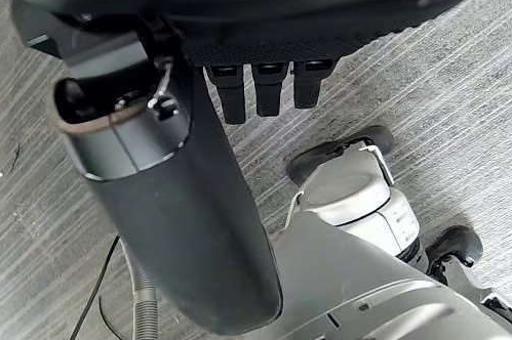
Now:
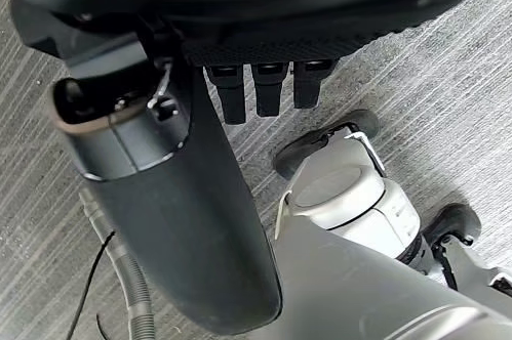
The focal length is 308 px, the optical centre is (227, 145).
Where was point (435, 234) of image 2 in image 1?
[437, 252]
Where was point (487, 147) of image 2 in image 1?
[496, 175]
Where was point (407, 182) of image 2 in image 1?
[415, 201]
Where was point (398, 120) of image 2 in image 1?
[413, 140]
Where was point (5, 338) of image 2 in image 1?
[7, 311]
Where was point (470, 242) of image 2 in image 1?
[470, 264]
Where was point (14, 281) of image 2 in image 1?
[23, 256]
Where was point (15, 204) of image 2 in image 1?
[33, 183]
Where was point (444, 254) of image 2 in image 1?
[444, 273]
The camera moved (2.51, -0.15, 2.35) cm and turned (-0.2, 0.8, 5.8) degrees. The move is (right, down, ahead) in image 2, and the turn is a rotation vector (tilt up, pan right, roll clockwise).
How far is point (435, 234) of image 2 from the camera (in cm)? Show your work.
In image 1: (437, 252)
Lens distortion: small
Without the rotation = (437, 252) rotated by (0.2, -0.8, -5.8) degrees = (440, 228)
Disparity in y = 228 - 234 = -6 px, too small to triangulate
Depth ~ 53.9 cm
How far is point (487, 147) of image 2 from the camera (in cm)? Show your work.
In image 1: (496, 175)
Lens distortion: small
Without the rotation = (496, 175) rotated by (0.2, -0.8, -5.8) degrees = (490, 147)
Disparity in x = 490 - 487 = 3 px, too small to triangulate
Depth ~ 51.4 cm
